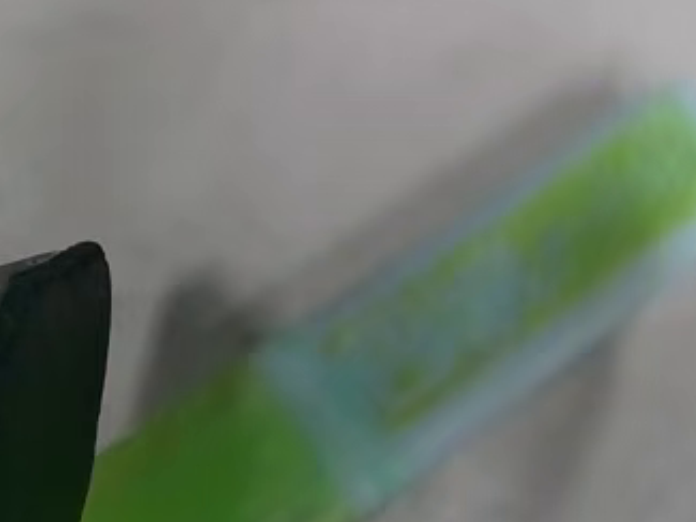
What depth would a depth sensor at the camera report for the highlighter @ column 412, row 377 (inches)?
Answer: 4.5 inches.
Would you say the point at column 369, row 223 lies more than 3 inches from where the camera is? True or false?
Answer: True.
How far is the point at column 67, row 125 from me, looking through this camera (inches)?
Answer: 5.3 inches.
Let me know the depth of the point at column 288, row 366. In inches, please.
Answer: 4.5 inches.
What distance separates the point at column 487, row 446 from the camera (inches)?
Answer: 4.5 inches.
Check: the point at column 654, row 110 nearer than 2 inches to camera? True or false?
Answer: False.
